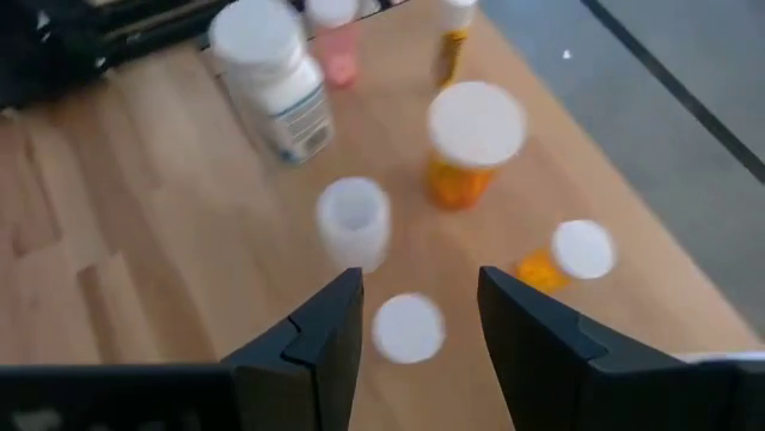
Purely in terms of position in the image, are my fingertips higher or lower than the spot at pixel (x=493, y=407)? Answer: higher
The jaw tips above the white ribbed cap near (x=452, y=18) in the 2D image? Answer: no
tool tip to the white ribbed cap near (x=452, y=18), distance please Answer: 159 mm
